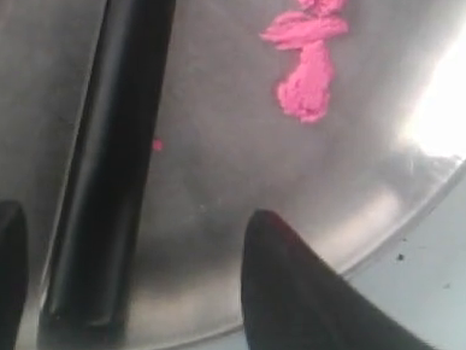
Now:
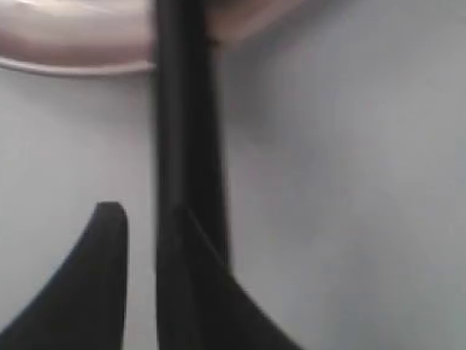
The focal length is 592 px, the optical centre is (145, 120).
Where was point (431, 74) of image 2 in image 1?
[438, 331]
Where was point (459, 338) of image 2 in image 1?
out of view
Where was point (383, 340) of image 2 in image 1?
out of view
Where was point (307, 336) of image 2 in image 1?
out of view
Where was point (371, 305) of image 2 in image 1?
out of view
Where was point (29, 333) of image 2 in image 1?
on the gripper
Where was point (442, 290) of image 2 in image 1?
out of view
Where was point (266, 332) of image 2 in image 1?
on the gripper
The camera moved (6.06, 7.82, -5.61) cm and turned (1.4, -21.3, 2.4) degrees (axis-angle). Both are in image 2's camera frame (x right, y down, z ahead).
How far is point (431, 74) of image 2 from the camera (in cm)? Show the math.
Match in image 1: (438, 331)
Lens distortion: small
Corrected for the turn = (438, 331) rotated by (-1.4, 21.3, -2.4) degrees = (814, 400)
Disparity in x = 814 − 431 = 383 px
Pixels from centre = 814 − 145 = 669 px
Depth = (focal length × move right − pixels from centre × move ahead) / disparity = (592 × 6.06 − 669 × (-5.61)) / 383 = (3587.52 − (-3753.09)) / 383 = 7340.61 / 383 = 19.2 cm
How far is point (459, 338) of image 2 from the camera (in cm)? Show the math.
Match in image 1: out of view, so can't triangulate
Estimated depth ≈ 19.6 cm
